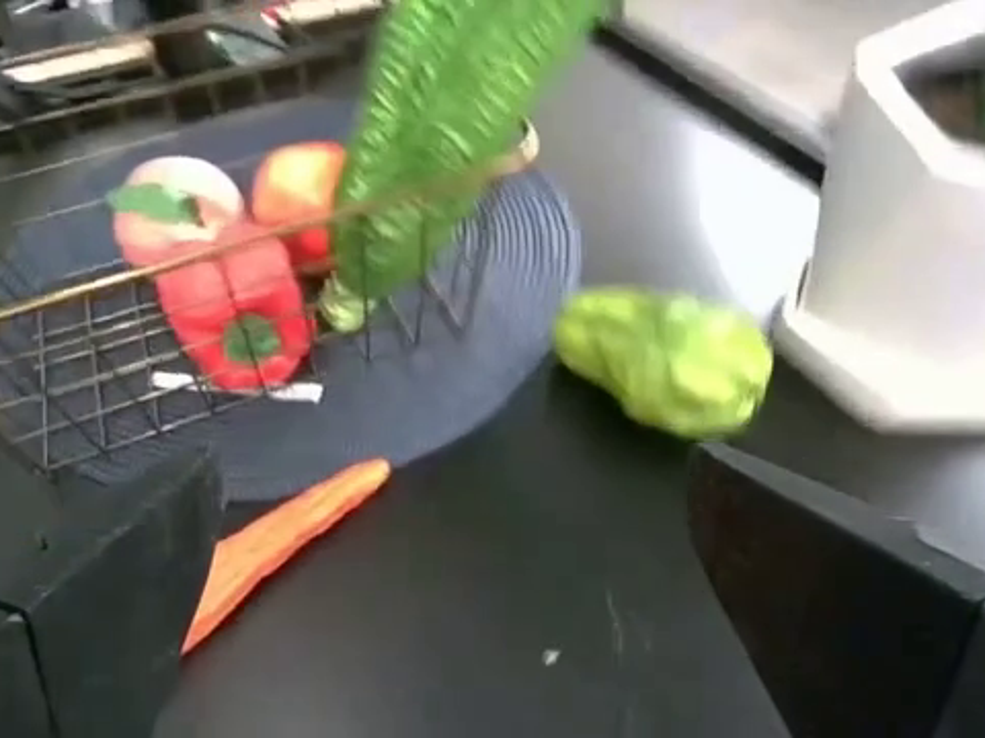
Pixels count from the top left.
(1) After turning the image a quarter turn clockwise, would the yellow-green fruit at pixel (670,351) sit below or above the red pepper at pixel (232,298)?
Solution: Below
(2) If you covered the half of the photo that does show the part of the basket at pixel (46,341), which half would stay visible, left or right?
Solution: Right
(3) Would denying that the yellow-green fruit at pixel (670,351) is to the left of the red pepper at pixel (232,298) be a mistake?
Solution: No
